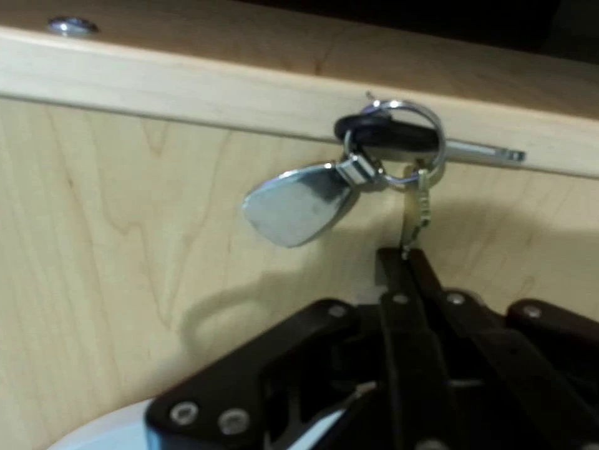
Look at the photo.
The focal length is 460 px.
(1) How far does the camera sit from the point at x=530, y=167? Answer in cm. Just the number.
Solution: 14.9
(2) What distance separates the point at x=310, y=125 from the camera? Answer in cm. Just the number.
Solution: 14.0
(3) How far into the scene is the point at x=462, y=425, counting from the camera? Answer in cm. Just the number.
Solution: 7.4
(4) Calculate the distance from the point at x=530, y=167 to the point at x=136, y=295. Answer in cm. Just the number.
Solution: 14.6
